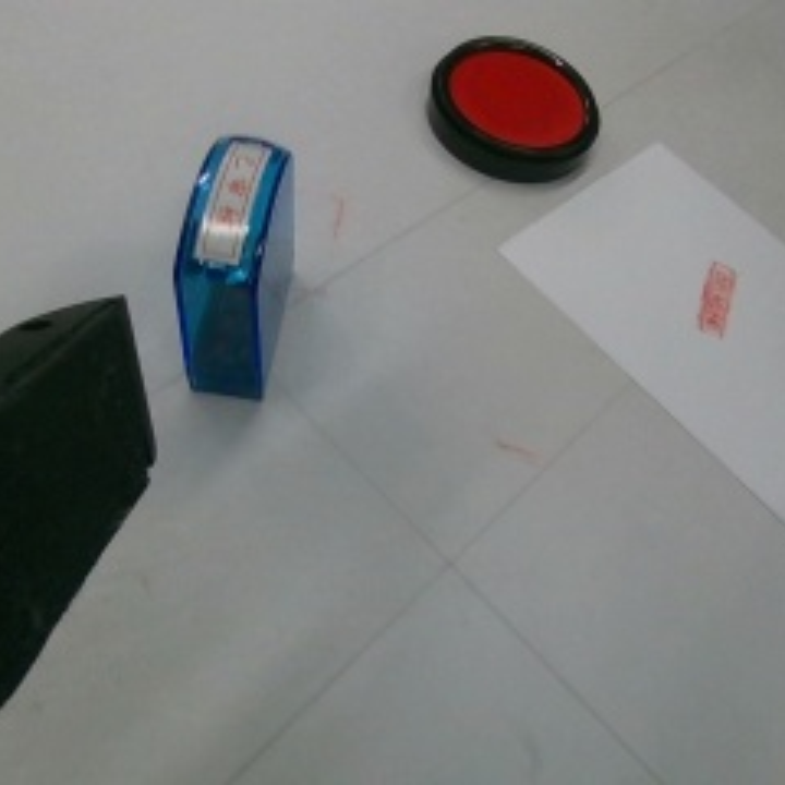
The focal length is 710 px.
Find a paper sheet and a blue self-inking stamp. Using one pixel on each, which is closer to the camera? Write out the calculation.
Paper sheet: pixel (737, 335), depth ~ 25.9 cm
Blue self-inking stamp: pixel (233, 273), depth ~ 16.3 cm
Compare the depths: 16.3 < 25.9
Closer: blue self-inking stamp
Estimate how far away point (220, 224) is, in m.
0.164
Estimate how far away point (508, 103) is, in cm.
27.5
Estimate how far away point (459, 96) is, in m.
0.271
